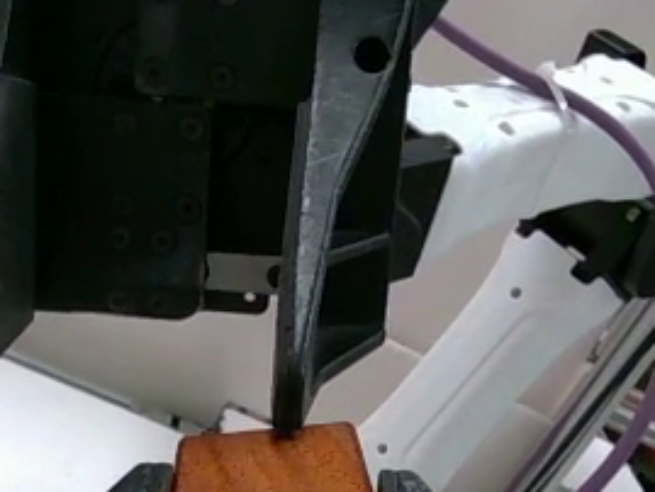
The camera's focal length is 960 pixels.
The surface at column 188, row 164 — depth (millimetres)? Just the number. 222
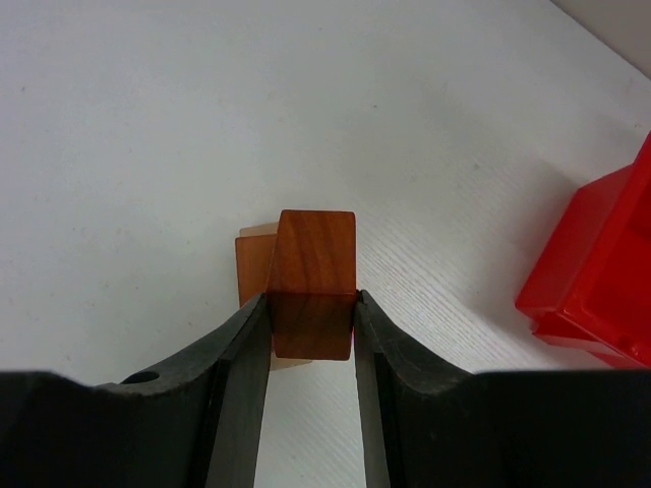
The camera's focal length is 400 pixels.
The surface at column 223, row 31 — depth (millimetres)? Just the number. 306
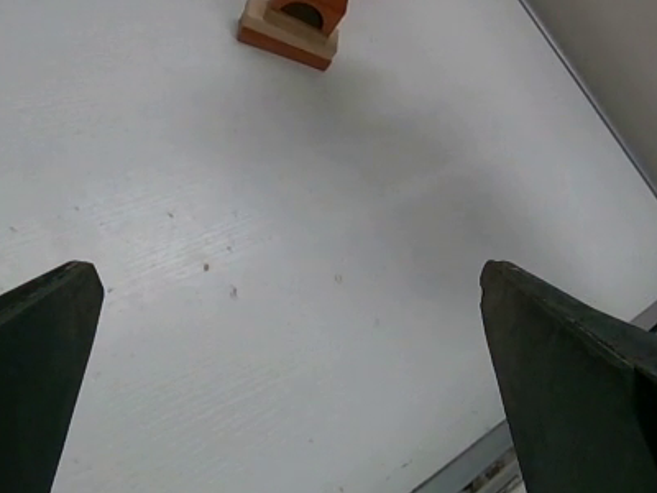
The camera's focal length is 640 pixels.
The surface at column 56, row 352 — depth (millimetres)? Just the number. 127
